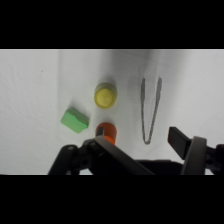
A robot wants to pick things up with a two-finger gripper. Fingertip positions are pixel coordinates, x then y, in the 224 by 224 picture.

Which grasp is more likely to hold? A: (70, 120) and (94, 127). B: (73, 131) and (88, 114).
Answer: B

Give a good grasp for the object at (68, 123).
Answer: [[77, 133], [88, 113]]

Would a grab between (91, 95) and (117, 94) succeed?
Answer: Yes

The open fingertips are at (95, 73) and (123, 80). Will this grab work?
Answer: No

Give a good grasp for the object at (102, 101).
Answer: [[91, 92], [118, 98]]

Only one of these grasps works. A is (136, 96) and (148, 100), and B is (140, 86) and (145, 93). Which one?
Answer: A

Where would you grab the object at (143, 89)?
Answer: [[139, 96], [146, 95]]

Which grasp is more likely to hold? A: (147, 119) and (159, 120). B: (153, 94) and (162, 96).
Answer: B

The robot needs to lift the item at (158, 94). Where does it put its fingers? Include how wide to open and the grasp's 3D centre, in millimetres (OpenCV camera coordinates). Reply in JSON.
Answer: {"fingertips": [[153, 97], [161, 97]], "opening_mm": 27, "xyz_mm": [156, -57, 415]}

